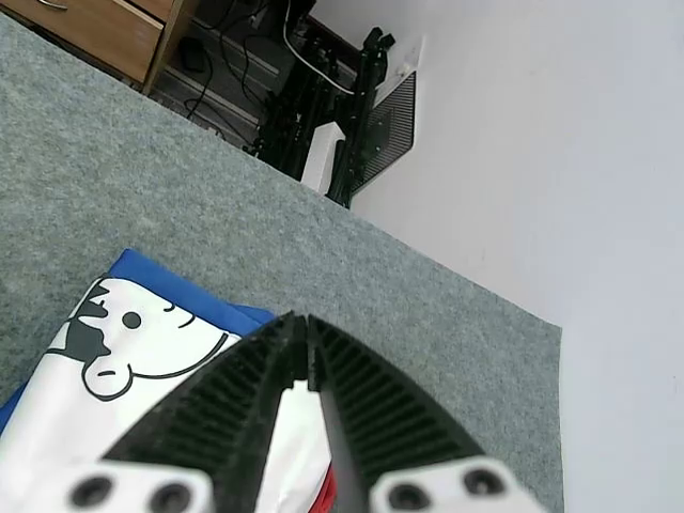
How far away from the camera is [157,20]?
1065 mm

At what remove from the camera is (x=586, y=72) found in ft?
2.352

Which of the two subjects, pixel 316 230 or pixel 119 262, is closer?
pixel 119 262

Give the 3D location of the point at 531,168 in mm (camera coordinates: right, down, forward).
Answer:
(292, -121, 727)

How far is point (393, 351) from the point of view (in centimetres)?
43.8

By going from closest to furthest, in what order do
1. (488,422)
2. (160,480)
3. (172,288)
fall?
1. (160,480)
2. (172,288)
3. (488,422)

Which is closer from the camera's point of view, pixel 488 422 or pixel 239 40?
pixel 488 422

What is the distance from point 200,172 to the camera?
40.9cm

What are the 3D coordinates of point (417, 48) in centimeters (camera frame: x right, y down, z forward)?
(22.0, -54.4, 131.7)

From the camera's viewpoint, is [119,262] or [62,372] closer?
[62,372]

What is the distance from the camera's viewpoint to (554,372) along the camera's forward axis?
0.535 m

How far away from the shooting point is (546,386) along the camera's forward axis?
52.1 centimetres

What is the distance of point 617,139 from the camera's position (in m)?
0.615

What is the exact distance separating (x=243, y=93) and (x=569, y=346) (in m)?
1.256

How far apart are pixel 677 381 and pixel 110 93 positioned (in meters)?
0.554

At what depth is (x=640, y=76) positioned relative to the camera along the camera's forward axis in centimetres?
62.7

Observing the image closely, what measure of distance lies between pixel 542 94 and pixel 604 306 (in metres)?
0.398

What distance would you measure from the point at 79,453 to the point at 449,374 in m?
0.317

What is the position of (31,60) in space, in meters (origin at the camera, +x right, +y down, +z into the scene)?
(-0.234, -0.146, 0.373)

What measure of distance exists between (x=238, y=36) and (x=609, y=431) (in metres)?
1.533

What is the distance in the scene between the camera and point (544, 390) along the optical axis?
51.6 centimetres

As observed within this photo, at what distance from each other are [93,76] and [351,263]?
0.873 feet

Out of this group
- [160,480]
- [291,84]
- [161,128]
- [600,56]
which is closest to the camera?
[160,480]
